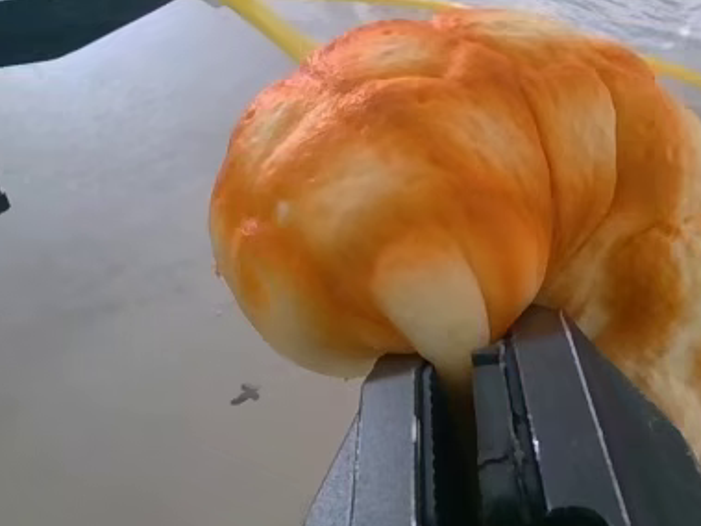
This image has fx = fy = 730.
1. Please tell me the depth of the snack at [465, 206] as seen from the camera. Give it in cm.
8.0
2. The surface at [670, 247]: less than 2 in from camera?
no
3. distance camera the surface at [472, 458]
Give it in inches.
3.1
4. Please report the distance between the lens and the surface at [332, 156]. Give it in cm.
8.4
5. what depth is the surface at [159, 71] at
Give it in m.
0.368
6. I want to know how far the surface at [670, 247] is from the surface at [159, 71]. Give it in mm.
317
